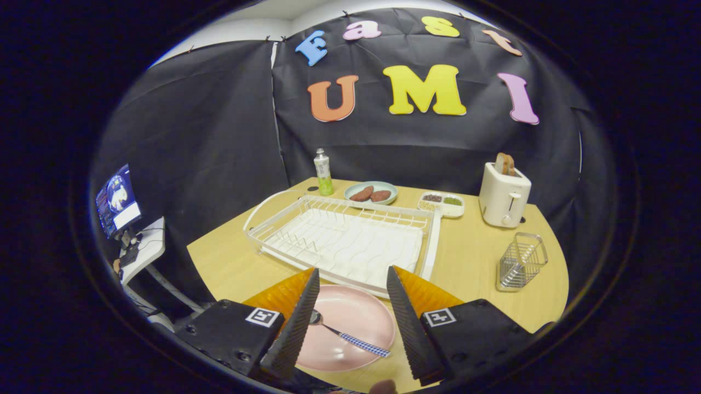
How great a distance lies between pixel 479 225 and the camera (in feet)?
1.381

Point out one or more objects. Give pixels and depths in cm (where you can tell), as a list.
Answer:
- pink plate [355,312]: 22.4 cm
- pale green dish [370,193]: 67.4 cm
- wooden table [477,262]: 29.7 cm
- white dish rack [342,241]: 41.5 cm
- small divided tray [441,203]: 56.1 cm
- wire basket [522,261]

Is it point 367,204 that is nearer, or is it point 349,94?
point 367,204

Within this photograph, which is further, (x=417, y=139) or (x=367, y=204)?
(x=417, y=139)

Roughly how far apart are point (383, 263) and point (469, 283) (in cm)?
18.9

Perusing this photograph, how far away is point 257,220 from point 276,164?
580 mm

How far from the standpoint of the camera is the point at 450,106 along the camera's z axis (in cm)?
55.2

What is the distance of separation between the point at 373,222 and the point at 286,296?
39.6 centimetres

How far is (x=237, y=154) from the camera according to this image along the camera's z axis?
76.0 cm

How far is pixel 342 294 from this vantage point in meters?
0.252

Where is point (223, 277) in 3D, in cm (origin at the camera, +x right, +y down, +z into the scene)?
(-31.2, 20.4, 28.9)

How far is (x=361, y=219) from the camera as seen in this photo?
499 mm

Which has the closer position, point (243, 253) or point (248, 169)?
point (243, 253)

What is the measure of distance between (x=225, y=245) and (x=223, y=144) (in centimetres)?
63.9

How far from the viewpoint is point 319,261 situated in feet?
1.158

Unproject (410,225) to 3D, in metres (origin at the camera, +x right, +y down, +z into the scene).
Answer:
(0.145, 0.070, 0.448)

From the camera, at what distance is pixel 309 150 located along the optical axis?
969 mm

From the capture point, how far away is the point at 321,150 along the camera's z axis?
65.5cm
